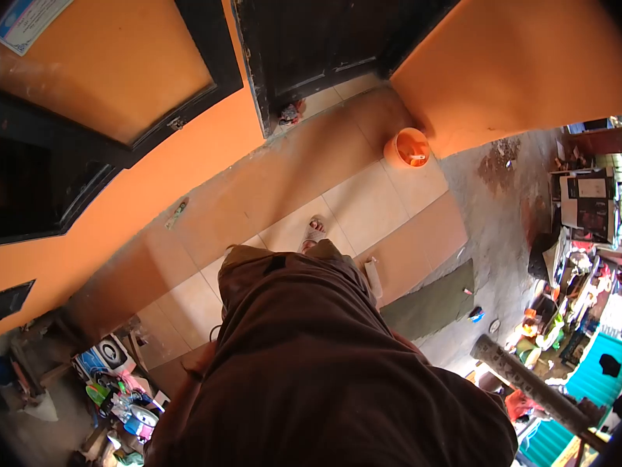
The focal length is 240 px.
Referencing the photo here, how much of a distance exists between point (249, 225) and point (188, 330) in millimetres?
744

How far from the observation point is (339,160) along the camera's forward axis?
1.26 m

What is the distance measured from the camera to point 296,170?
1.26m

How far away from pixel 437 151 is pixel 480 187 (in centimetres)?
44.7

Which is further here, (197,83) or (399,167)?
(399,167)

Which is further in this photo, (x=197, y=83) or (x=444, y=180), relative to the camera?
(x=444, y=180)

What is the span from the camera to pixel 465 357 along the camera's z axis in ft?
5.39

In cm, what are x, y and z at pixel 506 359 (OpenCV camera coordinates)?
(169.4, 111.1, 132.8)

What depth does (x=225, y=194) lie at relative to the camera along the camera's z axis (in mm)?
1227

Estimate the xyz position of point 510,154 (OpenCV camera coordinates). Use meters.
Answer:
(1.711, -0.654, 1.428)

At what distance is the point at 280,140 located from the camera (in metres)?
1.22

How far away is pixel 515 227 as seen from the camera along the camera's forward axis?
151.2cm

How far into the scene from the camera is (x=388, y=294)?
1.40 meters

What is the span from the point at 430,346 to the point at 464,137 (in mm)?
1477

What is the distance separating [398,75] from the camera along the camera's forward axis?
1124 millimetres

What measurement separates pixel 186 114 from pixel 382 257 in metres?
1.22

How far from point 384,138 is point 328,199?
497 millimetres

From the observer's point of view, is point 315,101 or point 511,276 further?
point 511,276

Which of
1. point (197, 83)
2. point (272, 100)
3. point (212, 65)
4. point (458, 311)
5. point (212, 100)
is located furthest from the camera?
point (458, 311)

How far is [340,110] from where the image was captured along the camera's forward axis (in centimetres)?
121.5

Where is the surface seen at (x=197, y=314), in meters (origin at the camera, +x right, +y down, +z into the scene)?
(-0.655, 0.472, 1.225)

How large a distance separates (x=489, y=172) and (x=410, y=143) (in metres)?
0.79

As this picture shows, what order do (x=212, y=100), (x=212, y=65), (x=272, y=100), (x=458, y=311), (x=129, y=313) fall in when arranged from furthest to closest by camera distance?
(x=458, y=311) > (x=129, y=313) > (x=272, y=100) > (x=212, y=100) > (x=212, y=65)
